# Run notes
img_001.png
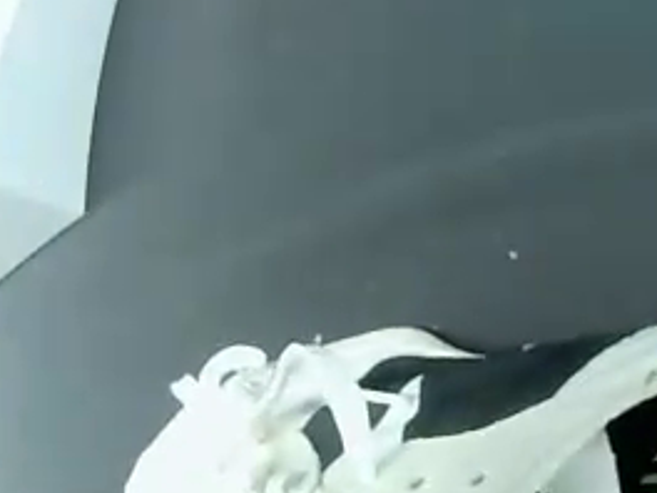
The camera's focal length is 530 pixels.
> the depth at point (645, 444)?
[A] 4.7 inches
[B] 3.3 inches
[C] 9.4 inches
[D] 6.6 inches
[A] 4.7 inches
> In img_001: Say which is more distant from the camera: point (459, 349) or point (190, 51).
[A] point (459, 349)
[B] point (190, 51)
[B] point (190, 51)
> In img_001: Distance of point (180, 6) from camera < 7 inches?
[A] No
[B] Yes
[A] No
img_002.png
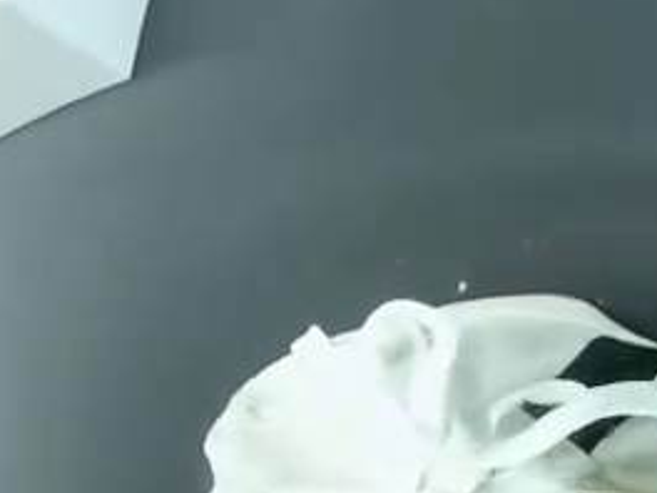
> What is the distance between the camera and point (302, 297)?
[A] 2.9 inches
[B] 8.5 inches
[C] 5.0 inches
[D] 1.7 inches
[B] 8.5 inches
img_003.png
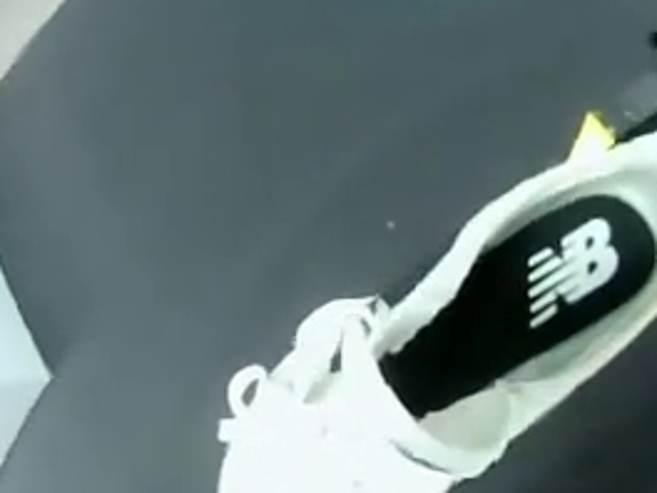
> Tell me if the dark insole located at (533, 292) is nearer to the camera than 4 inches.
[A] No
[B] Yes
[A] No
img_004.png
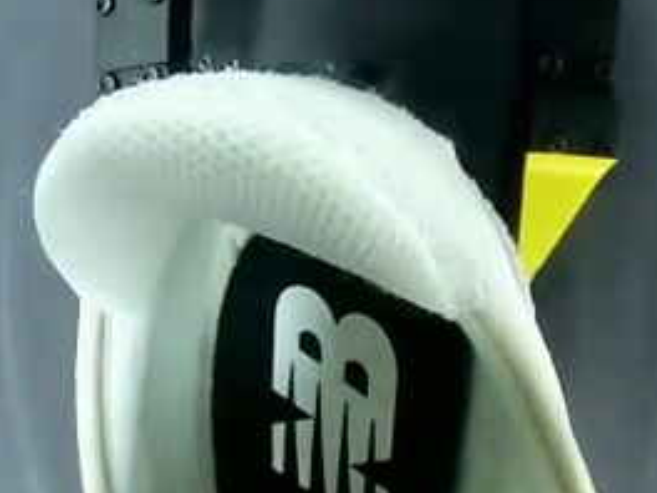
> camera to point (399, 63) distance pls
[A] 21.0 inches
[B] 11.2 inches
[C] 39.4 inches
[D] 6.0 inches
[D] 6.0 inches
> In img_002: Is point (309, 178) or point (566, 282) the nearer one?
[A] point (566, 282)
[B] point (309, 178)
[A] point (566, 282)
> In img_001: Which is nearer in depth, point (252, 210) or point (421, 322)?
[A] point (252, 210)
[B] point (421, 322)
[B] point (421, 322)
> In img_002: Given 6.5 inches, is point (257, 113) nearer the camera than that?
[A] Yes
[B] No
[B] No
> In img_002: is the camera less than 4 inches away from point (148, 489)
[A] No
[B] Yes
[A] No
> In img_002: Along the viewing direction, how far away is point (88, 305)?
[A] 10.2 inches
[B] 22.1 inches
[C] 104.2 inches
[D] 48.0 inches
[A] 10.2 inches
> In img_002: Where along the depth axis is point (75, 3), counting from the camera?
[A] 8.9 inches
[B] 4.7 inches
[A] 8.9 inches
